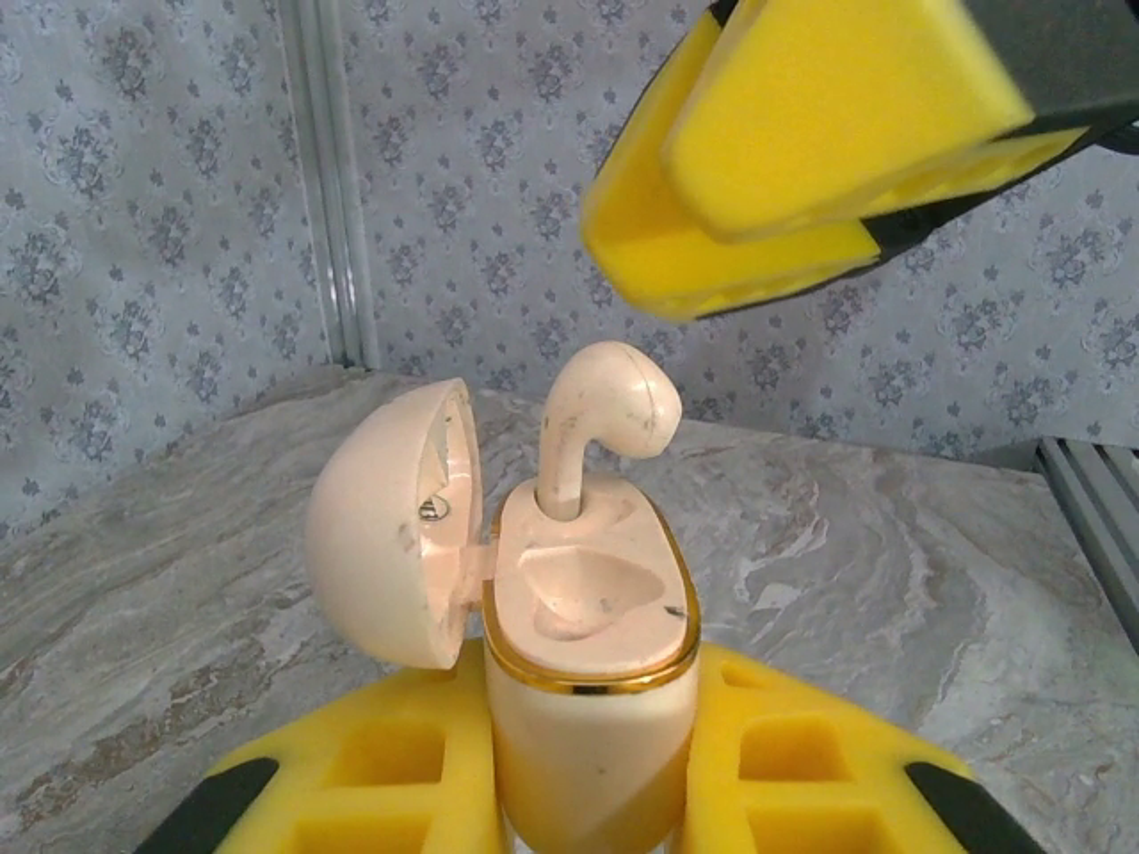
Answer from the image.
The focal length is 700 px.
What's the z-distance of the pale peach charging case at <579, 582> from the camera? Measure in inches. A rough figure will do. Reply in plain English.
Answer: The camera sees the pale peach charging case at <579, 582> at a depth of 3 in.
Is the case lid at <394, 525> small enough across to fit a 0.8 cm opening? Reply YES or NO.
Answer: NO
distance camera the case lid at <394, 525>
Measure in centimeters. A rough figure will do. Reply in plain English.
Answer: The distance from the camera to the case lid at <394, 525> is 7 cm.
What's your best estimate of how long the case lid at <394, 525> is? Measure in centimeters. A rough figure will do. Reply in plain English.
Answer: Physically, the case lid at <394, 525> is about 3 cm in length.
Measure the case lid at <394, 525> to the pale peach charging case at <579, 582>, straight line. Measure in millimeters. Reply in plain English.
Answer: In the real scene, the case lid at <394, 525> and the pale peach charging case at <579, 582> are separated by 22 mm, point to point.
